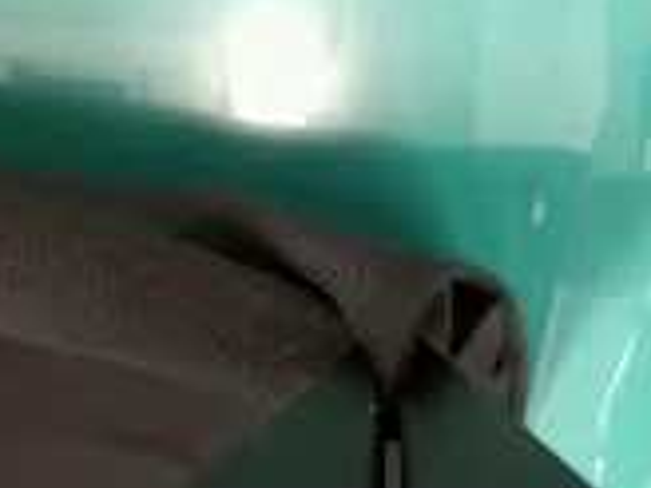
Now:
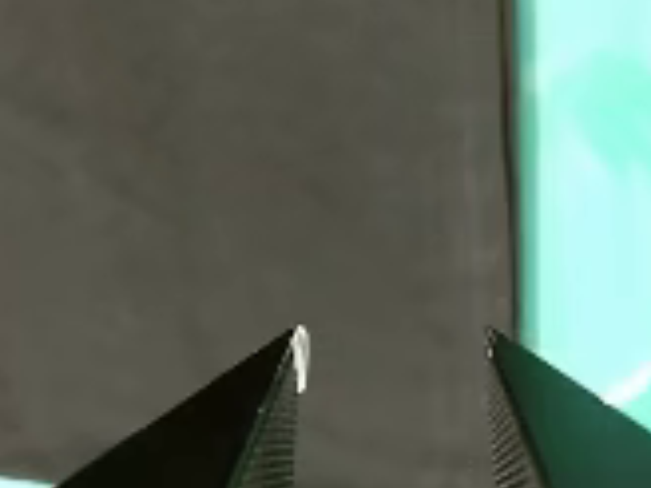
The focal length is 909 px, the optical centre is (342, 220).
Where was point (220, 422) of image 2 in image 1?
on the gripper
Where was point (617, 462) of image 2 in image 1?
on the gripper
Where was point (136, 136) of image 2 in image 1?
out of view
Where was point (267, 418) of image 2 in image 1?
on the gripper
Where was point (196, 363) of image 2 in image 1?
out of view
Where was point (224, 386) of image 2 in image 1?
on the gripper
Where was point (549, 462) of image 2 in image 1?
on the gripper
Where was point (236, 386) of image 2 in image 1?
on the gripper
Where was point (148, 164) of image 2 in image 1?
out of view
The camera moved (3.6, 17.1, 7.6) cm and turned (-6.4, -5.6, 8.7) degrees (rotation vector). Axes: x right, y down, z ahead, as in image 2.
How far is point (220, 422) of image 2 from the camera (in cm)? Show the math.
In image 1: it moves with the camera, so can't triangulate
Estimated depth ≈ 12.5 cm
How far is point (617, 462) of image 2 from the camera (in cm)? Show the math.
In image 1: it moves with the camera, so can't triangulate
Estimated depth ≈ 11.2 cm
